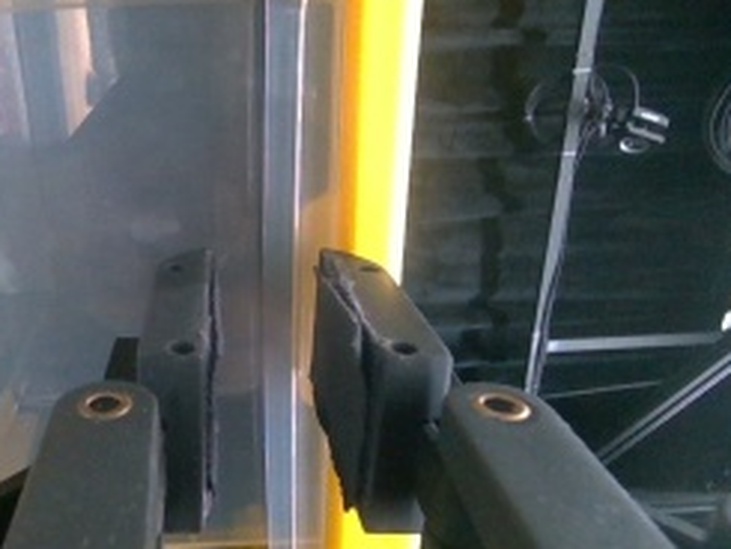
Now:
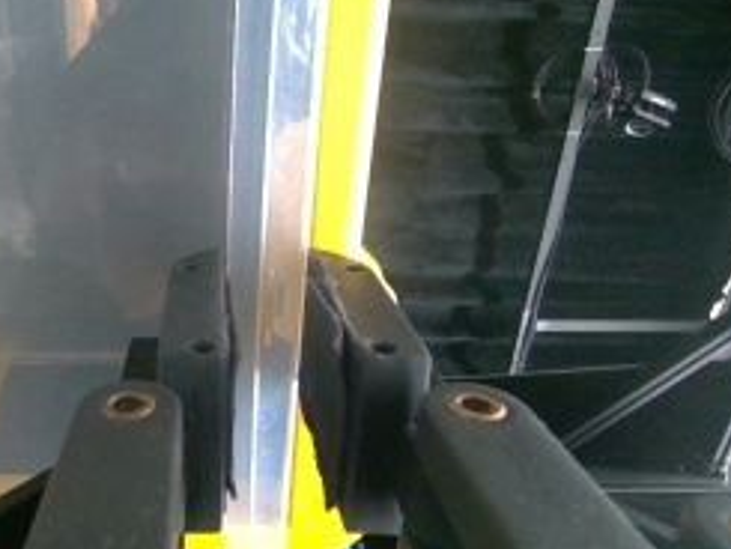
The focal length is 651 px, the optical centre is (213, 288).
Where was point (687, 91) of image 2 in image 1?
[678, 105]
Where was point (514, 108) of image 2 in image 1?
[508, 132]
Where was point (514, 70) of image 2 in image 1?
[505, 94]
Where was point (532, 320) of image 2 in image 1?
[543, 341]
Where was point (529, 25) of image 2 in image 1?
[517, 50]
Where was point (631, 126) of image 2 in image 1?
[625, 144]
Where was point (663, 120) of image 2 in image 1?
[657, 136]
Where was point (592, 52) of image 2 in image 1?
[580, 73]
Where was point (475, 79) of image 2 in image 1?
[468, 105]
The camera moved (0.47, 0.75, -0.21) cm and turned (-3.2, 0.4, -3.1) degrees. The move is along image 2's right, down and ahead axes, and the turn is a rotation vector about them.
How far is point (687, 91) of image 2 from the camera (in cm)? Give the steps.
Match in image 1: (678, 105)
Lens distortion: small
With the camera's turn undone = (678, 105) rotated by (3.2, -0.4, 3.1) degrees = (689, 92)
Disparity in x = 689 - 687 = 2 px, too small to triangulate
Estimated depth ≈ 181.8 cm
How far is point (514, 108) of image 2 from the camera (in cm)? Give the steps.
Match in image 1: (508, 132)
Lens distortion: small
With the camera's turn undone = (508, 132) rotated by (3.2, -0.4, 3.1) degrees = (516, 110)
Disparity in x = 516 - 514 = 2 px, too small to triangulate
Estimated depth ≈ 191.2 cm
